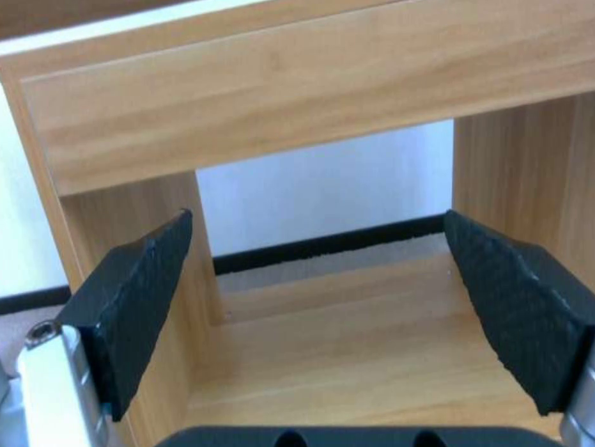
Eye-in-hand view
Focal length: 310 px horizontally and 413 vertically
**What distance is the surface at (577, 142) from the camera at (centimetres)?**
36.6 centimetres.

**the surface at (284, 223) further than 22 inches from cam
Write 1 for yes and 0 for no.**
1

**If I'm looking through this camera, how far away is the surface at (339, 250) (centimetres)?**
102.9 centimetres.

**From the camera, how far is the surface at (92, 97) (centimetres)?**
25.9 centimetres.

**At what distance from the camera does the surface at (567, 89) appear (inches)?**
9.8 inches.

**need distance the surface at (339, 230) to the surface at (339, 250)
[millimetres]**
52 millimetres.

